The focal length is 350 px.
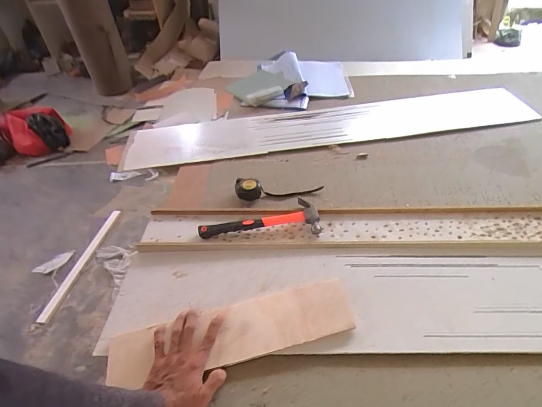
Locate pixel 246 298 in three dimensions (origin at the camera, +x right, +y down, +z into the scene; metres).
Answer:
(-0.045, 0.180, 0.667)

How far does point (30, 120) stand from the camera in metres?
2.394

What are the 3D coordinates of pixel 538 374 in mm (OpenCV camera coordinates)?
(426, 272, 523)

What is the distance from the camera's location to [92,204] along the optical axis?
2.069 m

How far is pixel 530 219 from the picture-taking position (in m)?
0.721

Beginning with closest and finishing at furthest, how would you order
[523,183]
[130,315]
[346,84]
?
1. [130,315]
2. [523,183]
3. [346,84]

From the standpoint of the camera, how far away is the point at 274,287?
679mm

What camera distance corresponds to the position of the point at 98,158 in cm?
247.3

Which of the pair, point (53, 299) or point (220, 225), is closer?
point (220, 225)

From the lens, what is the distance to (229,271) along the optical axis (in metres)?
0.718

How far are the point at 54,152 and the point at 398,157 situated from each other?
232.3 centimetres

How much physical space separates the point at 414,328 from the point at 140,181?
6.357ft

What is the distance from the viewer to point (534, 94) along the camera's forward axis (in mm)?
1108

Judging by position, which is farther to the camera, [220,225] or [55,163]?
[55,163]

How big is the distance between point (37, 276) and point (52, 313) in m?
0.238

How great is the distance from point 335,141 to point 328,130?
0.189ft

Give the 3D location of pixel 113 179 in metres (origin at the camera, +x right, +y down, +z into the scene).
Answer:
(-0.967, -0.150, 2.251)

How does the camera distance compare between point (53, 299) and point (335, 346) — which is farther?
point (53, 299)

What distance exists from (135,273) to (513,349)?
0.705m

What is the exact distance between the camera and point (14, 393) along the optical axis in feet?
1.135

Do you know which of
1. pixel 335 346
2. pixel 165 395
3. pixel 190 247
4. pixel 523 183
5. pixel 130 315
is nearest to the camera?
pixel 165 395

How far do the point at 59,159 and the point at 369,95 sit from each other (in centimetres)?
211.2

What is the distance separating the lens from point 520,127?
1000mm
